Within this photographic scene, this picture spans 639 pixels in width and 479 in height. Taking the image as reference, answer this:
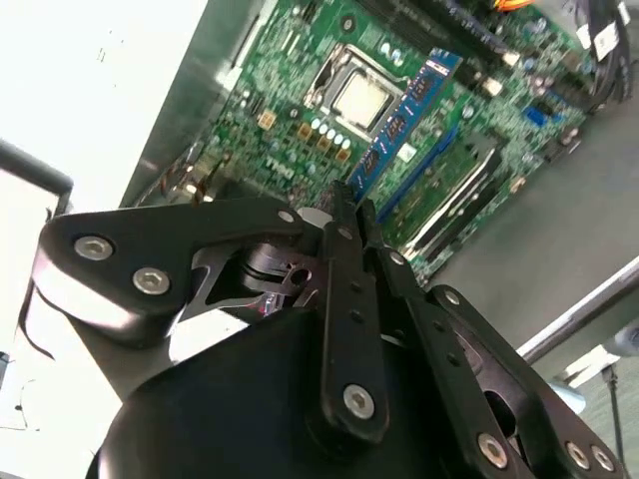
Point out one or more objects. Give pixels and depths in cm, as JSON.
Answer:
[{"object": "stick", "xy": [409, 111], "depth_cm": 15.0}]

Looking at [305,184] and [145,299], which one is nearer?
[145,299]

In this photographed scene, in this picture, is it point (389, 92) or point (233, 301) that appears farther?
point (389, 92)

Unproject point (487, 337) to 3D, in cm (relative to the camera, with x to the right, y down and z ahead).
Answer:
(4.7, 2.8, 10.9)

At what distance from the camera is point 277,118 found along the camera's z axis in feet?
1.048

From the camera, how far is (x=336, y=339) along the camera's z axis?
0.250ft

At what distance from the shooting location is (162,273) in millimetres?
76

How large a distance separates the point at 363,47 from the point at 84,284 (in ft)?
0.912

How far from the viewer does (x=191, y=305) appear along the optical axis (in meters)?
0.099

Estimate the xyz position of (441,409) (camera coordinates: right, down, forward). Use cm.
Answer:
(2.3, 3.2, 7.3)

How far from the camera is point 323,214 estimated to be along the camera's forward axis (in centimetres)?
14.2

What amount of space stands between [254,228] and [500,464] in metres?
0.073

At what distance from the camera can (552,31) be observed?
28.0 cm

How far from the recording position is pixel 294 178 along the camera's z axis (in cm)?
34.5

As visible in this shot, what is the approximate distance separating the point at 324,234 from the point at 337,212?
0.77 inches

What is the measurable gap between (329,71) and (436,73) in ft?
0.562

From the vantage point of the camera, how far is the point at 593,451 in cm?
8.4

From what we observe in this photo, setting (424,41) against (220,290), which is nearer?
(220,290)
